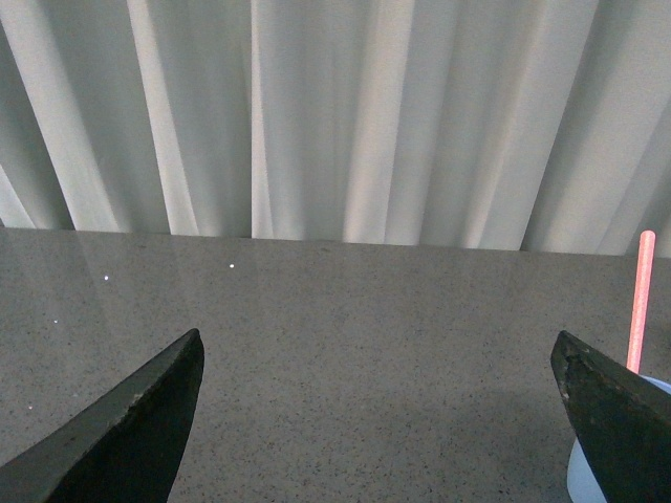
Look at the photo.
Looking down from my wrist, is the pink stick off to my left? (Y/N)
N

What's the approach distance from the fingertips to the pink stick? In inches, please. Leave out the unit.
7.1

